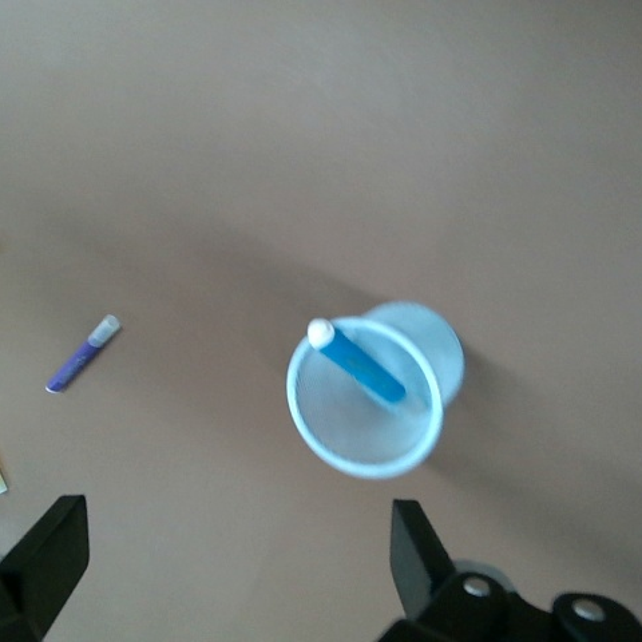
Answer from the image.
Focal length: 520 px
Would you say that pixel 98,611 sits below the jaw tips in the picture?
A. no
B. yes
B
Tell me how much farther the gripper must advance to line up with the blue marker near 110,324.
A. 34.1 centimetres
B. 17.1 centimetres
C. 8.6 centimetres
A
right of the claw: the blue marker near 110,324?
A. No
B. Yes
A
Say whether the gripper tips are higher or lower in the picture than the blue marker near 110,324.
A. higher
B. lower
B
